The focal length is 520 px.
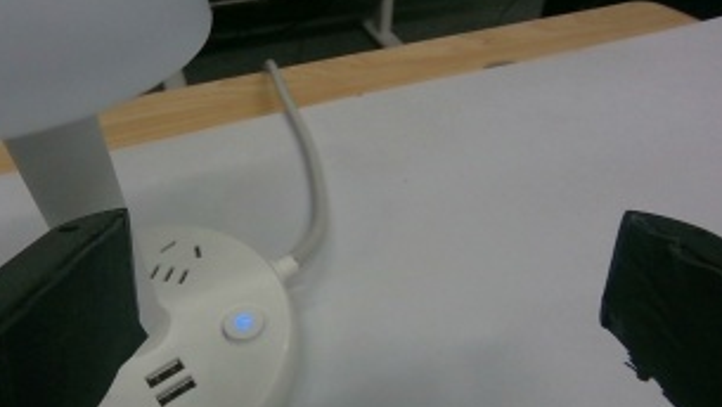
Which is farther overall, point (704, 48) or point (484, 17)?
point (484, 17)

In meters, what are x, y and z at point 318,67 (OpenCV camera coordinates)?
(-0.037, -0.116, 0.441)

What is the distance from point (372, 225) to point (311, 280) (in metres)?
0.05

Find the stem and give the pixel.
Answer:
(69, 171)

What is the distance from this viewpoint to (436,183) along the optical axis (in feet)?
1.00

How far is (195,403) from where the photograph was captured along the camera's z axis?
169 millimetres

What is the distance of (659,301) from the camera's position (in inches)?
3.20

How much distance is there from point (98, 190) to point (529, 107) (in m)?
0.30

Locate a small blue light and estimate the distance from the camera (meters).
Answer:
(242, 322), 0.192 meters

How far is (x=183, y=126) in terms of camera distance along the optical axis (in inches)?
14.50

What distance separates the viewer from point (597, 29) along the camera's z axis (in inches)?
19.54

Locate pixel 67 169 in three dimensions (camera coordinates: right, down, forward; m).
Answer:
(-0.077, -0.009, 0.128)

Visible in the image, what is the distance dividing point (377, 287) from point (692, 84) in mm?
312

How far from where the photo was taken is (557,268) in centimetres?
26.1

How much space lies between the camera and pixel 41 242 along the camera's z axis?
0.245ft

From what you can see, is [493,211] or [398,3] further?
[398,3]

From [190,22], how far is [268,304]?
0.392ft

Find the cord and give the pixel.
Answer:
(313,169)

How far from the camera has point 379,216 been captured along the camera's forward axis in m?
0.28

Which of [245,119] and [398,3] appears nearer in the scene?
[245,119]
